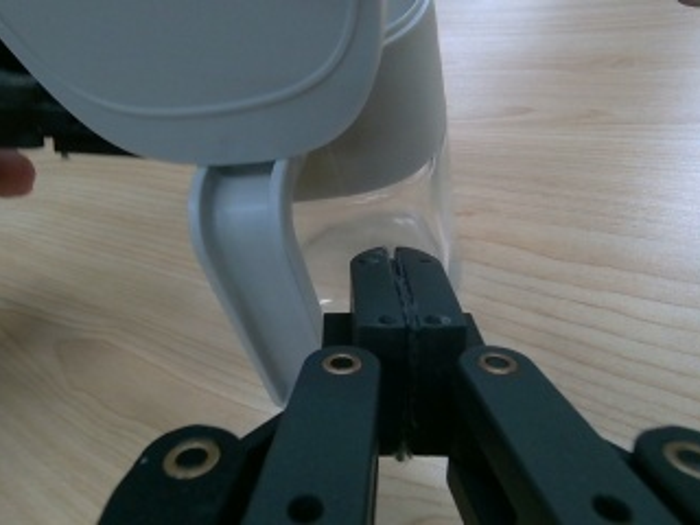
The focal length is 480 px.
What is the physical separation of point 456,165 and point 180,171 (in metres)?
0.177

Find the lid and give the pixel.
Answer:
[187, 66]

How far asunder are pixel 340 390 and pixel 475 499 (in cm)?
2.5

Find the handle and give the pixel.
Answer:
(254, 292)

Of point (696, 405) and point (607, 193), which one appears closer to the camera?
point (696, 405)

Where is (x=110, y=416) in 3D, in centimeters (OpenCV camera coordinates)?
(-8.9, 5.8, 17.7)

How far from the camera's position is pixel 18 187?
0.575 feet

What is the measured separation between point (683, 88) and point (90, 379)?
31.8 centimetres

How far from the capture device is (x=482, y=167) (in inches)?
9.28

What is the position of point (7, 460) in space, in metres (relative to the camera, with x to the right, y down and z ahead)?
(-0.125, 0.072, 0.173)

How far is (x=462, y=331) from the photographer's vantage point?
0.260 ft

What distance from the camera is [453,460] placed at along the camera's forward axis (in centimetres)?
7.8

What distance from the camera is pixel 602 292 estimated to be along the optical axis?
0.166m

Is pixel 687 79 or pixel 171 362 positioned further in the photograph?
pixel 687 79

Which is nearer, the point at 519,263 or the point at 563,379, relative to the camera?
the point at 563,379

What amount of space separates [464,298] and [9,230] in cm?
28.9

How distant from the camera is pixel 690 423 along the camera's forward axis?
5.09 inches

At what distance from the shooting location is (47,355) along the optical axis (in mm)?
209

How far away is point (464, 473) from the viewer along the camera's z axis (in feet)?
0.239
